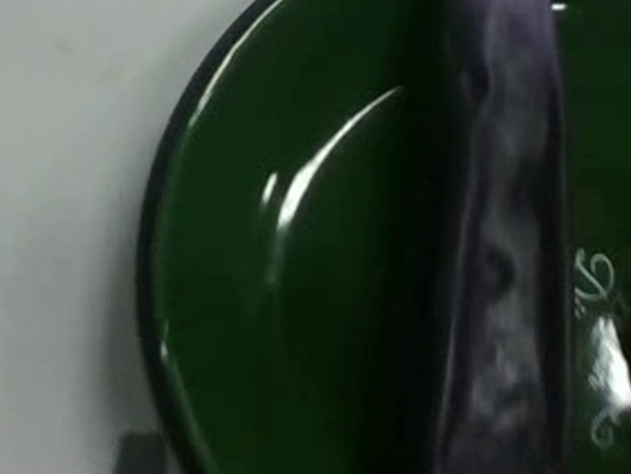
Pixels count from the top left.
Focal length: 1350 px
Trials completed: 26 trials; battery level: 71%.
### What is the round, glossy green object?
Plate

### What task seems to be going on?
Moving an eggplant to or from a plate

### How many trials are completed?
26 trials

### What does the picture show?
A close-up of a long, dark purple object that looks like an eggplant over a glossy green plate on a pale surface.

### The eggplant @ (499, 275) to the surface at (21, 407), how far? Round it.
5 inches

